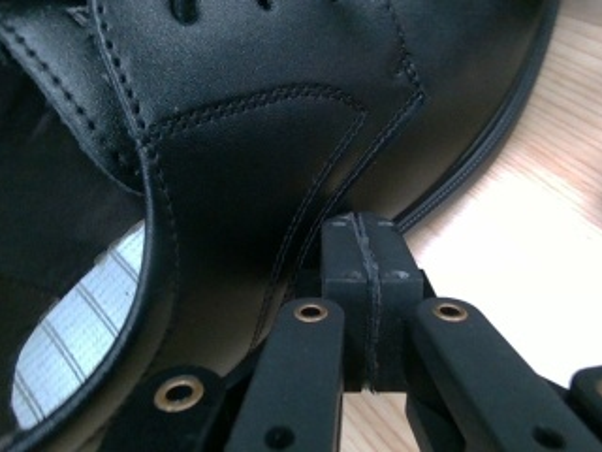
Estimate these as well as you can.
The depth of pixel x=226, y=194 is 8.3 cm.
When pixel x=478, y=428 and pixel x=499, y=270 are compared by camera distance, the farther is pixel x=499, y=270.
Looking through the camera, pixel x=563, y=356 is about 11.8 cm away.
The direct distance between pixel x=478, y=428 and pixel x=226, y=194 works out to 5.9 cm.
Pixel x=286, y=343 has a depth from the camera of 6.5 cm.
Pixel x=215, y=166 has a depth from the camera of 8.1 cm.
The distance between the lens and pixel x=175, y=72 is 7.5 cm.
